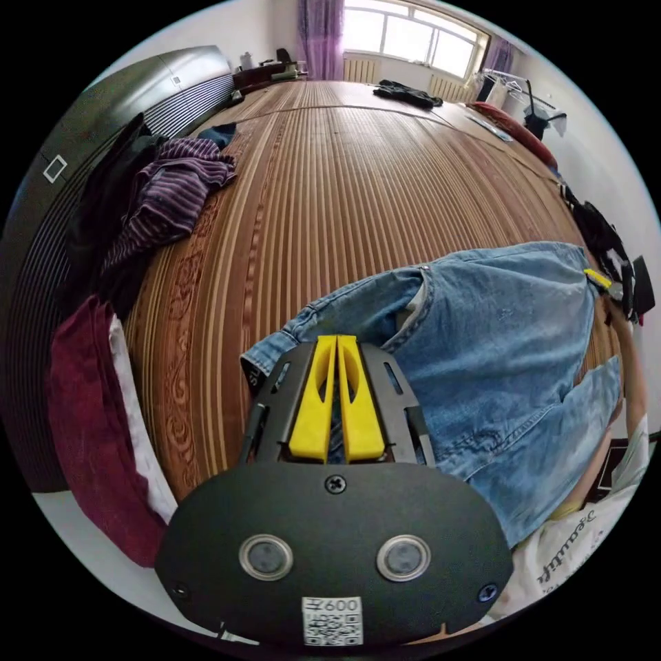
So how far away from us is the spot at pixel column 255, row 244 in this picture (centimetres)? roughly 21.6cm
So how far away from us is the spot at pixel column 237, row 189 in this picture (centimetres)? roughly 24.1cm
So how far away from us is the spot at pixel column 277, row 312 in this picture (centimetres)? roughly 19.8cm
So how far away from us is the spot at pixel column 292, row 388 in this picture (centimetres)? roughly 8.6cm
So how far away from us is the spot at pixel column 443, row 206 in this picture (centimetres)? roughly 25.2cm
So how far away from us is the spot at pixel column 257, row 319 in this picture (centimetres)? roughly 19.5cm
